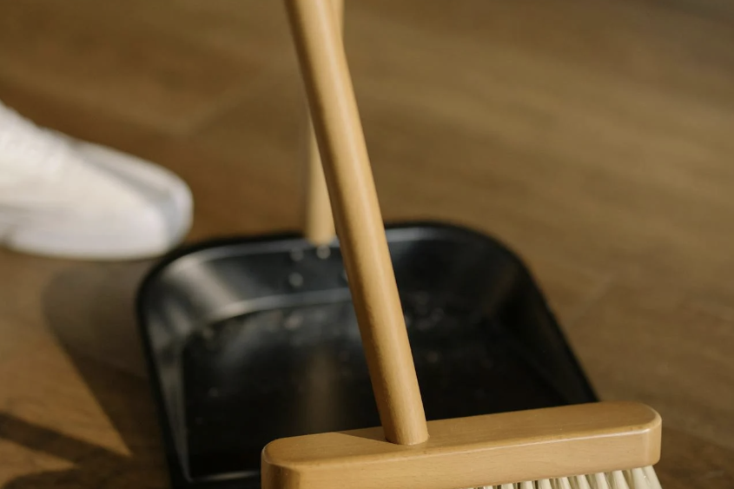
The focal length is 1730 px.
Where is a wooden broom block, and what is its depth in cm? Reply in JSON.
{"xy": [460, 455], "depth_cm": 85.3}
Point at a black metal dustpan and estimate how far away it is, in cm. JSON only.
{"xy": [309, 344], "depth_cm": 108.6}
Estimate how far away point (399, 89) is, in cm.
137.3
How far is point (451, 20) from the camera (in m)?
1.488
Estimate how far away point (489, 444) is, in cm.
85.5
